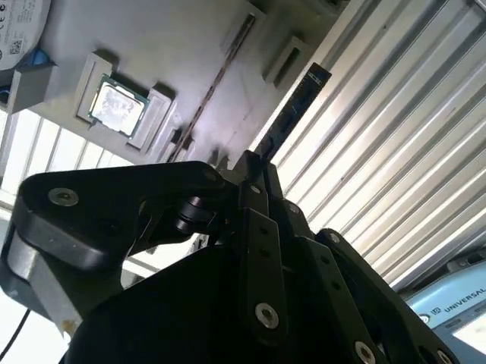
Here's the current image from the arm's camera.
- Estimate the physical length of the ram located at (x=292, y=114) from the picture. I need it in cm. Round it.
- 5 centimeters
